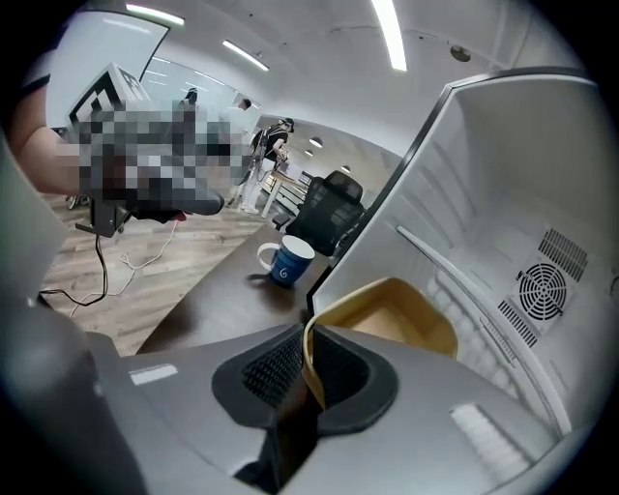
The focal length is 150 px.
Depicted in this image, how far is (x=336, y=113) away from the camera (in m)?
2.343

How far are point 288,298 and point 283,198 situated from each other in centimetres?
383.1

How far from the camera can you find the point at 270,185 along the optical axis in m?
3.960

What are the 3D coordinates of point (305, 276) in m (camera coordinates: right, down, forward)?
(-0.012, 0.075, 0.386)

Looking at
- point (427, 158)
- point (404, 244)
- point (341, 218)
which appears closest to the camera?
point (427, 158)

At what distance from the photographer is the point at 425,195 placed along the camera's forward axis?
170mm

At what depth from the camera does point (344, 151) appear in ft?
10.584

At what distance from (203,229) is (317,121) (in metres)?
3.097

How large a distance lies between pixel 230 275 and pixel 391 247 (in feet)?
0.950

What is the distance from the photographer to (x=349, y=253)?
0.212m

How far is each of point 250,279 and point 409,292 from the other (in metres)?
0.272

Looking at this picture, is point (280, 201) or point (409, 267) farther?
point (280, 201)

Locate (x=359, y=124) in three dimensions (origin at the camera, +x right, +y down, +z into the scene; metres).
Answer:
(0.933, -2.325, 2.194)

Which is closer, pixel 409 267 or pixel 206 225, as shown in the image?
pixel 409 267

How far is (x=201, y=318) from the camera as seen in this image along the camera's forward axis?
16.9cm

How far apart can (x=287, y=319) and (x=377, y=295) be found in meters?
0.165

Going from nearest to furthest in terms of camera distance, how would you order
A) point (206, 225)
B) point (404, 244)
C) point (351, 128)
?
point (404, 244) < point (206, 225) < point (351, 128)

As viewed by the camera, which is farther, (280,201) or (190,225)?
(280,201)

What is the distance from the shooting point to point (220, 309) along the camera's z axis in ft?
0.647

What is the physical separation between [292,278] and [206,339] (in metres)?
0.187

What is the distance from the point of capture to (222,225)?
1723 millimetres

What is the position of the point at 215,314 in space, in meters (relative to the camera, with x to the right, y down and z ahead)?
(-0.141, 0.100, 0.186)

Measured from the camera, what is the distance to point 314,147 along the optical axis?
11.609ft
